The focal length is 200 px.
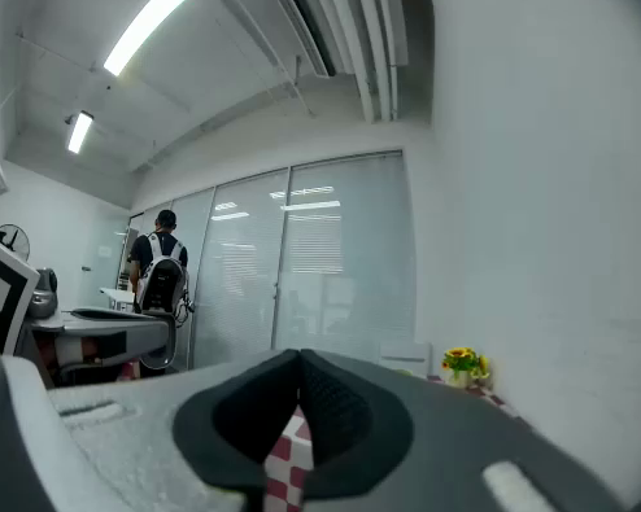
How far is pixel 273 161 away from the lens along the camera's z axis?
1988mm

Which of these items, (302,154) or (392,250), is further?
(302,154)

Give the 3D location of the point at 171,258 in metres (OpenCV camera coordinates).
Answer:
(-1.083, 0.022, 1.206)

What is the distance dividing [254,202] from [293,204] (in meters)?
0.472

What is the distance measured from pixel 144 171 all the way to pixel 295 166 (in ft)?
14.599

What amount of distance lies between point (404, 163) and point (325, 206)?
2.535 feet

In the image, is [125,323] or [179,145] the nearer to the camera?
[125,323]

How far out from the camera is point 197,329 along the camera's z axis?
6.065 ft

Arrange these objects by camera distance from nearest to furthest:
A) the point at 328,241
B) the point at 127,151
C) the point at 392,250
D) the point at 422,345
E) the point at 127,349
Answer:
1. the point at 127,349
2. the point at 422,345
3. the point at 392,250
4. the point at 328,241
5. the point at 127,151

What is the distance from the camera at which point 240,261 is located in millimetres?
1843

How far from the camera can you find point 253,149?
2.153m

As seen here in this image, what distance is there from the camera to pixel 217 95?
6.379ft

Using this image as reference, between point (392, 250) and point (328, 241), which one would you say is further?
point (328, 241)

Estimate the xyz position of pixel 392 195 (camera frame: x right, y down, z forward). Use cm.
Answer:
(58.1, -48.4, 150.6)

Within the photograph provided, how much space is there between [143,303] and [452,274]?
2.240 meters

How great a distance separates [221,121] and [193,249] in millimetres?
2087

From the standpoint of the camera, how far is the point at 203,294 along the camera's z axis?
1.918m

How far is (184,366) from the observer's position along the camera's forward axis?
1.794 m

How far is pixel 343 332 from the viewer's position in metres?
1.400

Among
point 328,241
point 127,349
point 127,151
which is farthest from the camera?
point 127,151

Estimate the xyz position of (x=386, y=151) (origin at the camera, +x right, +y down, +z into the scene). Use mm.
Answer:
(589, -917, 1580)

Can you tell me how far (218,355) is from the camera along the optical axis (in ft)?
5.542

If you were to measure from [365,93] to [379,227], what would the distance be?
1.185 m
